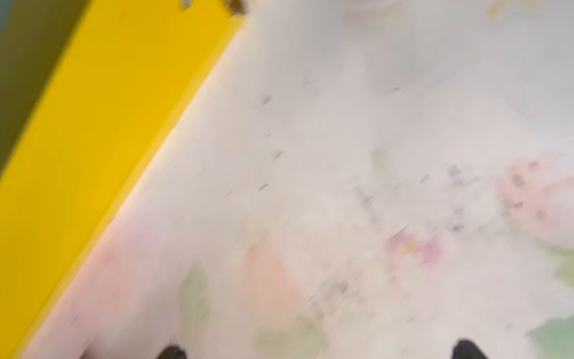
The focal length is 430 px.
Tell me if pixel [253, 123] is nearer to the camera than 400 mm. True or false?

true

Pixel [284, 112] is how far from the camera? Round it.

25 cm

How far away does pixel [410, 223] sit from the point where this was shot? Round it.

22 cm

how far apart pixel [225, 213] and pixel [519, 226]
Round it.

17 cm

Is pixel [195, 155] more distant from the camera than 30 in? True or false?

false

